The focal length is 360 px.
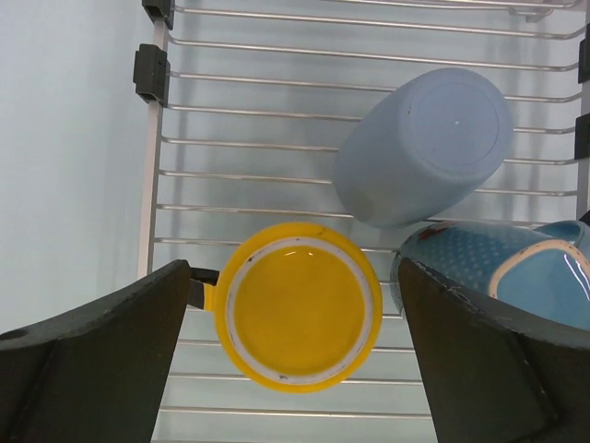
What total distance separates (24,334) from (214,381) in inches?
9.57

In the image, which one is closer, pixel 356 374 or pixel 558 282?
pixel 558 282

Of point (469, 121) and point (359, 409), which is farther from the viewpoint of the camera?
point (359, 409)

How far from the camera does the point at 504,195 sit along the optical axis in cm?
30.6

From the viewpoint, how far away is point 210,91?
30.1cm

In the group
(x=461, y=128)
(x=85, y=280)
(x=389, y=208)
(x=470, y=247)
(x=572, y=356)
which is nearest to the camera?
(x=572, y=356)

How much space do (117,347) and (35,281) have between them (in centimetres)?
26.3

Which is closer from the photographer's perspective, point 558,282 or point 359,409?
point 558,282

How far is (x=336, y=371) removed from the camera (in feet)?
0.56

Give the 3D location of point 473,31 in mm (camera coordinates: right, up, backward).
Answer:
(150, 165, -305)

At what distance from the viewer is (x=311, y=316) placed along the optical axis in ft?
0.57

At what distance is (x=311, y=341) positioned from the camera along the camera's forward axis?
0.572 feet

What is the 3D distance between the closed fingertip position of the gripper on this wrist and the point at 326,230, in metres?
0.04

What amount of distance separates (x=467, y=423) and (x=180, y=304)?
0.10 metres

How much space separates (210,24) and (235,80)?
0.179ft

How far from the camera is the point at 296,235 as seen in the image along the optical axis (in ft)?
0.58

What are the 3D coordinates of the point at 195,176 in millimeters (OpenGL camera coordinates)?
(-83, 39, -292)

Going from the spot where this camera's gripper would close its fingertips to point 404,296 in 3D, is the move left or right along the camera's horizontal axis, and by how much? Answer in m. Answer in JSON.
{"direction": "right", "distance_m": 0.044}

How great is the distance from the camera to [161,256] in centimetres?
29.8

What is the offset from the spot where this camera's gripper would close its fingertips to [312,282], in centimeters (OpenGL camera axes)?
(0.9, -1.1, -2.6)

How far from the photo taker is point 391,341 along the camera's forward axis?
30.1cm

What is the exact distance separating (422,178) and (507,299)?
6.4 centimetres

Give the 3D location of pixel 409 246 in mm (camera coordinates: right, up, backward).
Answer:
(74, -15, -239)

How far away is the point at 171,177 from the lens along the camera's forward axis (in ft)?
0.98

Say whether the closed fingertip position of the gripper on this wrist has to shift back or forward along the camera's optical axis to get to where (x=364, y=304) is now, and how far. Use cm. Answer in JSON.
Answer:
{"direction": "forward", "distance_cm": 2.6}

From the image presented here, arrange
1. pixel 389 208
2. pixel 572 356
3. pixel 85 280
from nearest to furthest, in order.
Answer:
1. pixel 572 356
2. pixel 389 208
3. pixel 85 280

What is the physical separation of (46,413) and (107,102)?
0.956ft
